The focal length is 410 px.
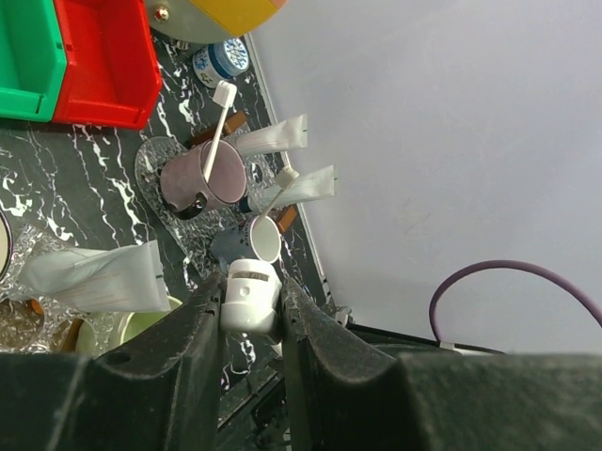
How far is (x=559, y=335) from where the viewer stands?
0.734 metres

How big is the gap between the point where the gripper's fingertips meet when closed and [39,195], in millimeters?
359

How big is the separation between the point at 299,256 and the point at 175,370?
75.1cm

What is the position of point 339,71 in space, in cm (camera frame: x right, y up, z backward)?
(7.2, 30.1, -81.0)

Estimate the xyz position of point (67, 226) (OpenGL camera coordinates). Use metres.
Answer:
(-0.253, -0.002, -0.415)

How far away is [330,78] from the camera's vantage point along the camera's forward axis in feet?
2.692

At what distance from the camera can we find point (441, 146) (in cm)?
75.7

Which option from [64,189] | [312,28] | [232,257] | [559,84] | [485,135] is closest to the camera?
[64,189]

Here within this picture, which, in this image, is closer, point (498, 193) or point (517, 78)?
point (517, 78)

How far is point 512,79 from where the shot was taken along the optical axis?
688mm

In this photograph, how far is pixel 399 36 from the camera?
74.8cm

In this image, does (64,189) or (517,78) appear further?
(517,78)

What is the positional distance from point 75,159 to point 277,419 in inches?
18.76

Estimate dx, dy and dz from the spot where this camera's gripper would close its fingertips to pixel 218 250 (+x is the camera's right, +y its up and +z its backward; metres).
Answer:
(-0.101, -0.017, -0.430)

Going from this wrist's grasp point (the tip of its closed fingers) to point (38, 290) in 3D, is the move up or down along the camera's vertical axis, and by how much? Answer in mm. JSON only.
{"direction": "down", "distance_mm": 30}

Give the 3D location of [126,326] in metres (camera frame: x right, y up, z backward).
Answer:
(-0.150, -0.087, -0.334)

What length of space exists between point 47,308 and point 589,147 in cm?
75.8

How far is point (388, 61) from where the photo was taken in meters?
0.765

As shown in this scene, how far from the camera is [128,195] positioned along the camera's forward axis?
0.491 metres

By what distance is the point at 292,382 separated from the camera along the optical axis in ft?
0.317

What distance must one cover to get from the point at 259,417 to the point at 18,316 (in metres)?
0.410

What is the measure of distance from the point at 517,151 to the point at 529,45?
0.535 ft

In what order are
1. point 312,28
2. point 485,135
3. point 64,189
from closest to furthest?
point 64,189
point 485,135
point 312,28

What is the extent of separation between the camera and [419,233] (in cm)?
80.8

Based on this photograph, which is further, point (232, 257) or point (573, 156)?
point (573, 156)

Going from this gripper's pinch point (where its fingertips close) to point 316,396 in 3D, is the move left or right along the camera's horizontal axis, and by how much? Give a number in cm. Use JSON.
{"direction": "right", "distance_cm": 2.1}
